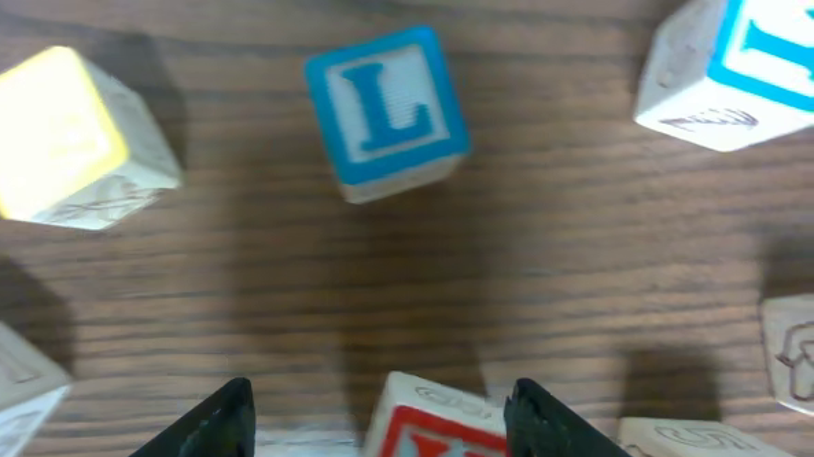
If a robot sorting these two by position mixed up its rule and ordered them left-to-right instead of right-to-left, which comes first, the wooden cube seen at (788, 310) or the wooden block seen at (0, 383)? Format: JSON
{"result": "the wooden block"}
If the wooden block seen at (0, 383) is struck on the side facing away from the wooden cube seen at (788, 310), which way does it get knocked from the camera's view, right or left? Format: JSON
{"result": "right"}
